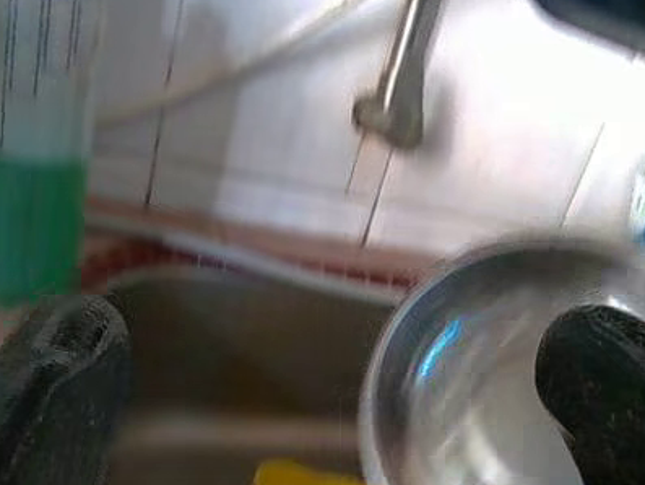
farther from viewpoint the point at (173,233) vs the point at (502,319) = The point at (173,233)
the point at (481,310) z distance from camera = 21 centimetres
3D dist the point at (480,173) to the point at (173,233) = 29 centimetres
